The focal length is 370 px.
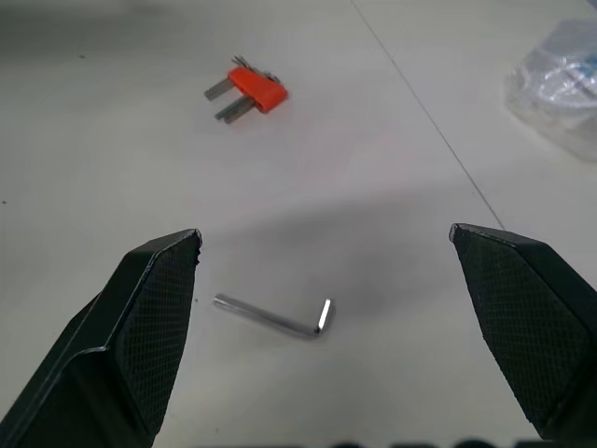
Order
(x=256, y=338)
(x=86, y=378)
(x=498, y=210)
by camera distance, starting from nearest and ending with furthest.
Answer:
(x=86, y=378) < (x=256, y=338) < (x=498, y=210)

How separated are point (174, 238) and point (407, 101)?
316 millimetres

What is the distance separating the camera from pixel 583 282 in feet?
0.21

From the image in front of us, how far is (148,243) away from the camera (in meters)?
0.09

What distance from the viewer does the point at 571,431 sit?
0.06 metres

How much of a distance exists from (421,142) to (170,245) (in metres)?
0.29

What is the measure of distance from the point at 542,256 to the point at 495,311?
0.02m

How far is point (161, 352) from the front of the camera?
73 millimetres

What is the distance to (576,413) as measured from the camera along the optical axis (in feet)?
0.20

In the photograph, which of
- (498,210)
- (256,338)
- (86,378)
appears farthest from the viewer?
(498,210)

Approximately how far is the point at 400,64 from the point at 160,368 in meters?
0.38

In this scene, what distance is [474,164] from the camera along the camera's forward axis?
0.33 metres

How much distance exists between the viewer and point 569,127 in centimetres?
35.0

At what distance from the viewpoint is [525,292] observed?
7.2cm

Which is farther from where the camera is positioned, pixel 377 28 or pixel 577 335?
pixel 377 28

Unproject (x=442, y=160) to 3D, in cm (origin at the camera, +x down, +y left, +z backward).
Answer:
(-5.5, -12.9, -32.1)

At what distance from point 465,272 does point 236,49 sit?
306 millimetres

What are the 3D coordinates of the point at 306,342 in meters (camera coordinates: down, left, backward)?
(0.067, -0.007, -0.207)

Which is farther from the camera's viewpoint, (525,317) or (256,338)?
(256,338)

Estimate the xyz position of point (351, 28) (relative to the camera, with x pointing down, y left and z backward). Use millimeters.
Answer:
(-208, -60, -389)

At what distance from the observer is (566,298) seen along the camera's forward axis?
6.2cm

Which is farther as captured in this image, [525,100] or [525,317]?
[525,100]

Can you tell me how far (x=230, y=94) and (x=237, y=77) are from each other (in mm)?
17
